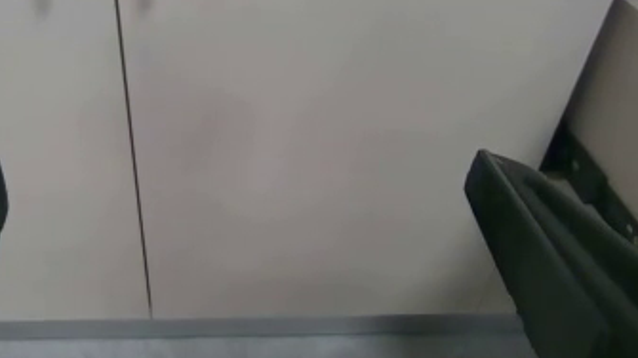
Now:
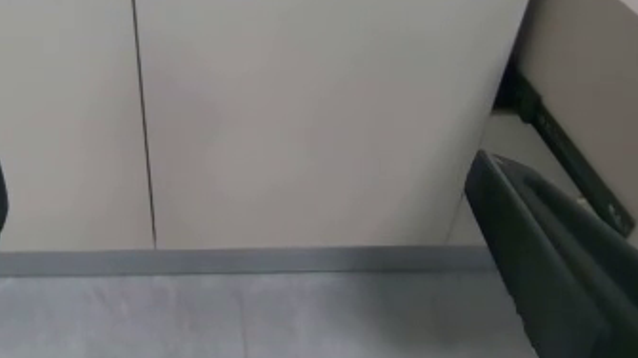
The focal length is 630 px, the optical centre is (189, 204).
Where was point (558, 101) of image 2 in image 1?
[623, 174]
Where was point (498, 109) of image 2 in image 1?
[543, 171]
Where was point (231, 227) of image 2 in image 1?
[236, 294]
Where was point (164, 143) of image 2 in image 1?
[161, 209]
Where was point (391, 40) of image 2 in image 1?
[424, 99]
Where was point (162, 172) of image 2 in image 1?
[159, 239]
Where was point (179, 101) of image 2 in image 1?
[178, 166]
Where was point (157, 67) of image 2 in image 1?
[151, 129]
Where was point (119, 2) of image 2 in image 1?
[106, 59]
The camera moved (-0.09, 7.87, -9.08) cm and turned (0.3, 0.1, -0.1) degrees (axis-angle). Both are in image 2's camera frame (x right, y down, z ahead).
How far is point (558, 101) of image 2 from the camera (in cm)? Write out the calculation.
Same point in image 1: (623, 174)
Lens distortion: too large to triangulate
Depth by eye ≈ 60.5 cm
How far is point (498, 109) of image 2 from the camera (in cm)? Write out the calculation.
Same point in image 1: (543, 171)
Lens distortion: small
Without the rotation = (543, 171) rotated by (-0.3, -0.1, 0.1) degrees = (542, 175)
Disparity in y = 175 − 109 = 66 px
Pixels from centre = 175 − 204 = -29 px
Depth = (focal length × move down − pixels from centre × move ahead) / disparity = (630 × 7.87 − (-29) × (-9.08)) / 66 = (4958.1 − 263.32) / 66 = 4694.78 / 66 = 71.1 cm
